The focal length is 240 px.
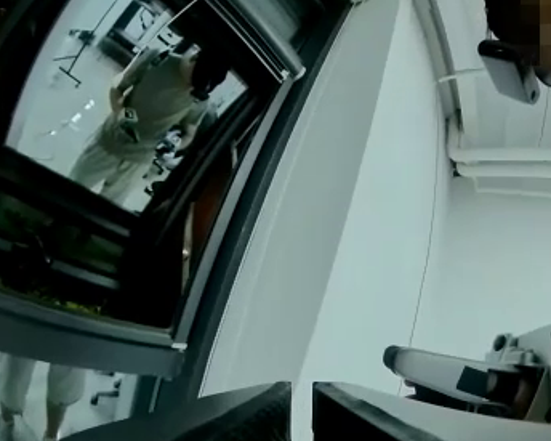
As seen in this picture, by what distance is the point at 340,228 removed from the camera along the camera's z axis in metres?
0.416

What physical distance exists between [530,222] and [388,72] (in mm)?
1835

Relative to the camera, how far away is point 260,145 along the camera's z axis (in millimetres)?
638

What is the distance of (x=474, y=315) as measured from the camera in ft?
4.196

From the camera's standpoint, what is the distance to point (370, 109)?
1.693ft

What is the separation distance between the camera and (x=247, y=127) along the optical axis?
28.80 inches

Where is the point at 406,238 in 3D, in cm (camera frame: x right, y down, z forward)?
(41.3, 4.6, 70.4)

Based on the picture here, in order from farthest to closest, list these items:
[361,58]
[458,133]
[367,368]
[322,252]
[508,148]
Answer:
[458,133]
[508,148]
[361,58]
[367,368]
[322,252]

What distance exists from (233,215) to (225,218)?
37 mm

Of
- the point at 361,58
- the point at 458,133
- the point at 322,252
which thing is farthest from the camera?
the point at 458,133

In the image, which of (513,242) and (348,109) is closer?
(348,109)

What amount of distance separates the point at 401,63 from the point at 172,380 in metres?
1.115

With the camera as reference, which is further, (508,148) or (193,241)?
(508,148)

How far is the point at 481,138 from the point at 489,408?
7.705 ft

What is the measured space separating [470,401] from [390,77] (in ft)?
2.381

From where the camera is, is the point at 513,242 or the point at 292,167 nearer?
the point at 292,167

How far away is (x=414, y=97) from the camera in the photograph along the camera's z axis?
800 mm

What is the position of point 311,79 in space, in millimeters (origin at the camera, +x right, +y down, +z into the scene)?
(103, -447, 729)

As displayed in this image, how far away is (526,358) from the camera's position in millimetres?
113

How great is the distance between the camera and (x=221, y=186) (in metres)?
0.664

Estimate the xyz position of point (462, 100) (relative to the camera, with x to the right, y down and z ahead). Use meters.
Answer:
(1.184, -0.856, 1.298)

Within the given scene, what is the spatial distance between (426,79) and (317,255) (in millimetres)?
1222

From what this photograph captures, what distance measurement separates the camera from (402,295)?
0.714 metres
